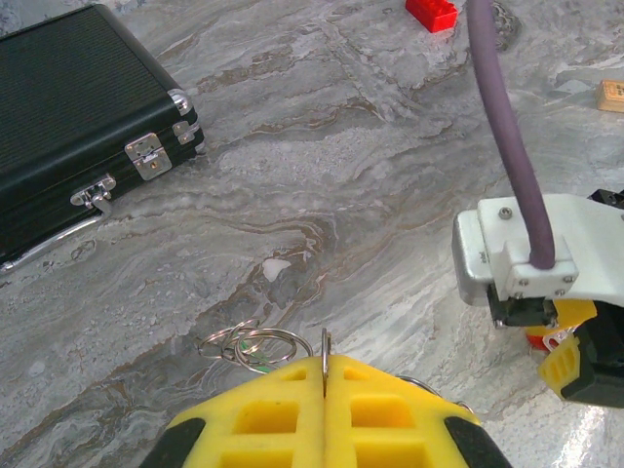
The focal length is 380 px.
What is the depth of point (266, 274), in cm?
29.7
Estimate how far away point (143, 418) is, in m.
0.247
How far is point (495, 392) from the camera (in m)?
0.248
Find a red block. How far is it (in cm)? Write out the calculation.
Location: (436, 15)
Edge pixels: (414, 16), (456, 16)
Span in pixels = 456 - 414 = 42 px
Physical span ~ 5.0 cm
Depth = focal length * physical span / span in pixels = 380 * 5.0 / 42 = 45.2 cm
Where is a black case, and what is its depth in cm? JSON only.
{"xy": [96, 119], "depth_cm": 29.3}
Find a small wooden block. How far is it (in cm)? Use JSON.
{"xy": [607, 101], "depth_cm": 36.8}
